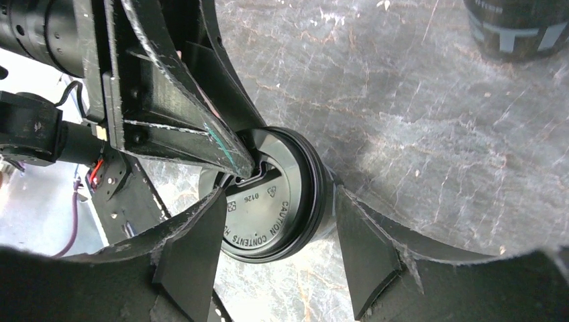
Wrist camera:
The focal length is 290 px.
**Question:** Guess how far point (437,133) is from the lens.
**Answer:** roughly 22.3 cm

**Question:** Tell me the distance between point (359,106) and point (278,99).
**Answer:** roughly 9.2 cm

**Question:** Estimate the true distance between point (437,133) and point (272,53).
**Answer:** roughly 19.6 cm

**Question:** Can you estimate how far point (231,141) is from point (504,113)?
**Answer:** roughly 19.0 cm

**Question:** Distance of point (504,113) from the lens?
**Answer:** roughly 20.2 cm

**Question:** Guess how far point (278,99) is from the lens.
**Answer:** roughly 31.2 cm

